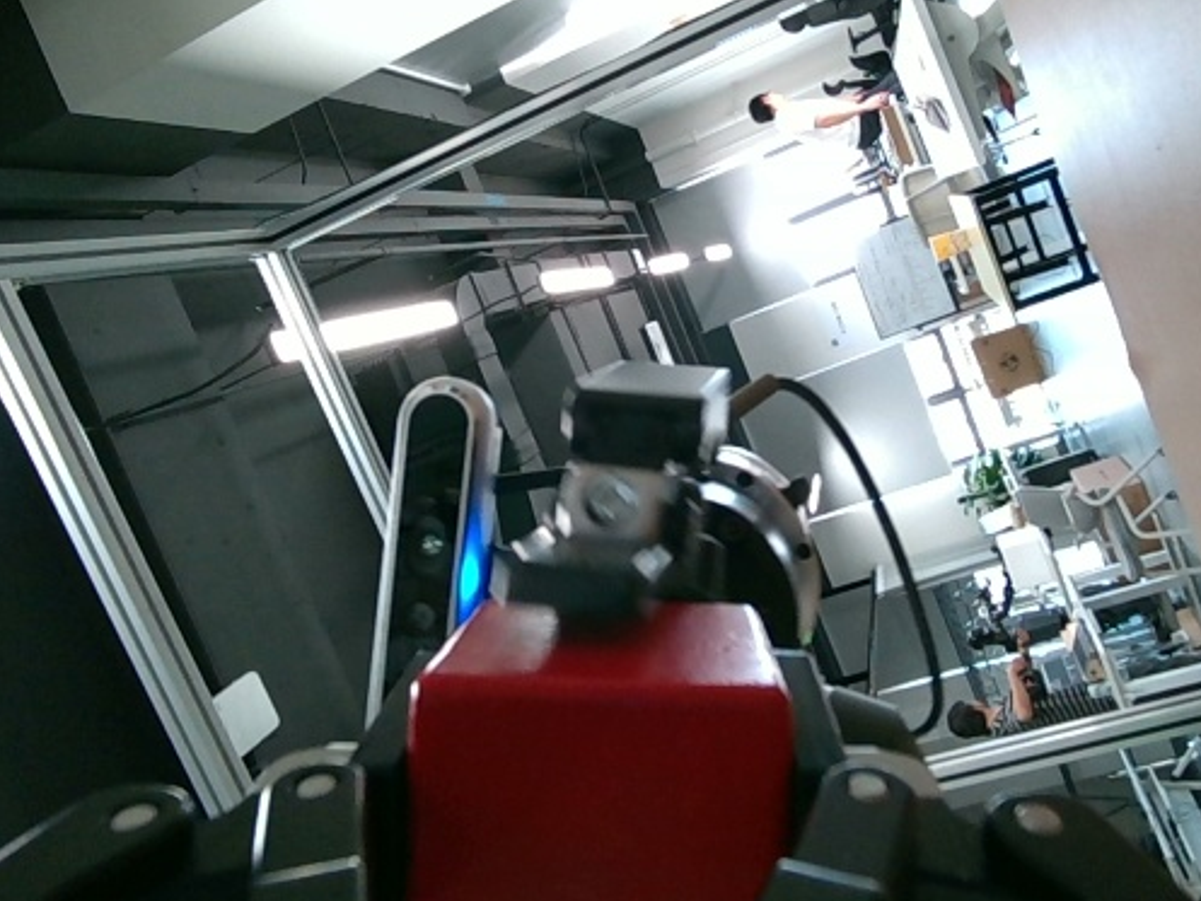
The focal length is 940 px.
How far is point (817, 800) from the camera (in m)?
0.112
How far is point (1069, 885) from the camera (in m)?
0.096
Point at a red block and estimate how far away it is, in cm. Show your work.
Position in the image: (598, 781)
Endpoints: (412, 771), (791, 771)
Span in pixels = 791 - 412 = 379 px
Real span ≈ 4.9 cm
Depth = focal length · real span / span in pixels = 940 · 4.9 / 379 = 12.2 cm
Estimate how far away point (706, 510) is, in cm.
22.0
